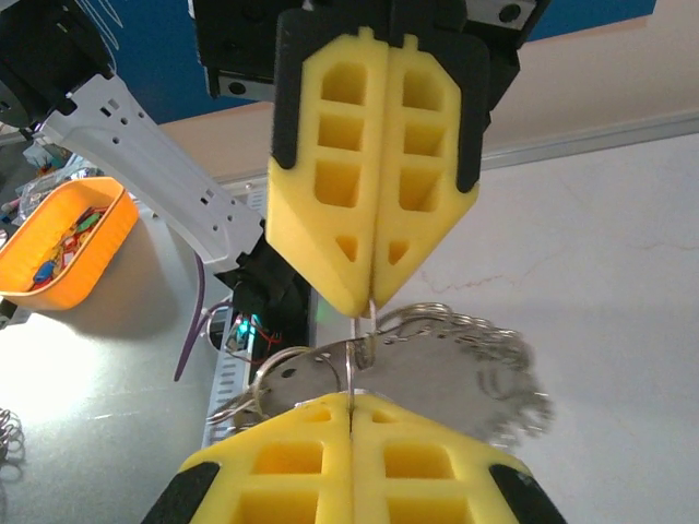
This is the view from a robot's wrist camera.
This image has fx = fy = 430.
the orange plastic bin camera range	28 inches
